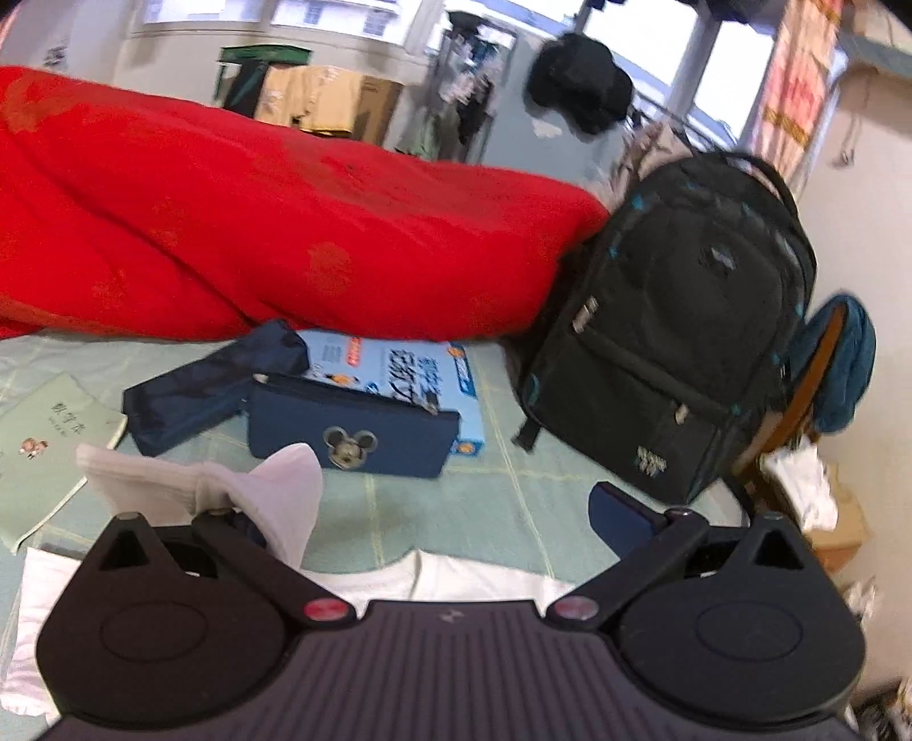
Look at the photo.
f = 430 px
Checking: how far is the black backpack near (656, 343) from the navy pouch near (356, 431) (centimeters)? 34.9 cm
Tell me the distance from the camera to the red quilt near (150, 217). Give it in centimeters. 35.8 cm
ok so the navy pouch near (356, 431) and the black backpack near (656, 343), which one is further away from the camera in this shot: the black backpack
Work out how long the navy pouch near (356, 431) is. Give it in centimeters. 19.4 cm
